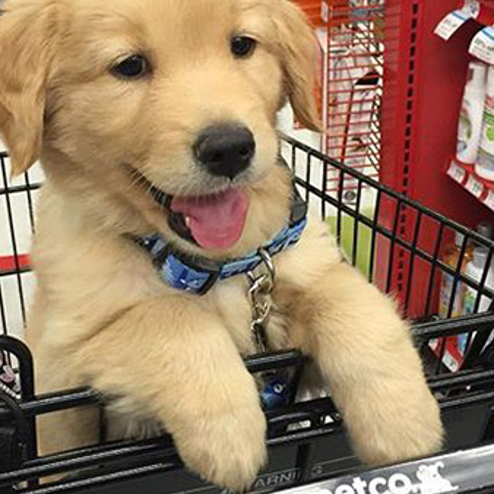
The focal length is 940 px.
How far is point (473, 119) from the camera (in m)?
2.074
